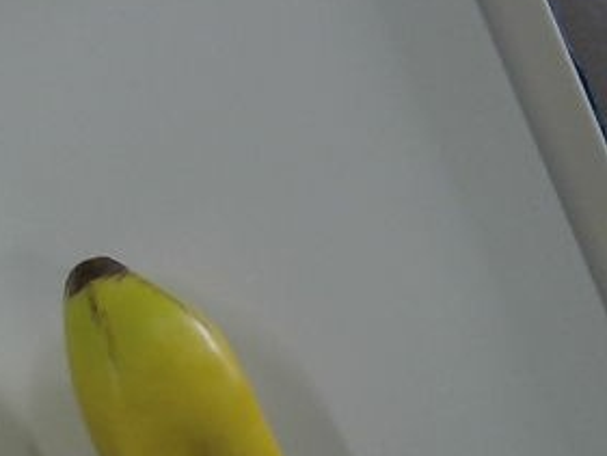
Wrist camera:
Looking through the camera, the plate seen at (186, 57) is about 23 centimeters away.
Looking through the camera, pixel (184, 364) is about 20 centimeters away.
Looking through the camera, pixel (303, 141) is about 24 centimeters away.
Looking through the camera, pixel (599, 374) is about 26 centimeters away.
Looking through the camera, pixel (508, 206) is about 26 centimeters away.
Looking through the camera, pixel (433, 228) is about 25 centimeters away.
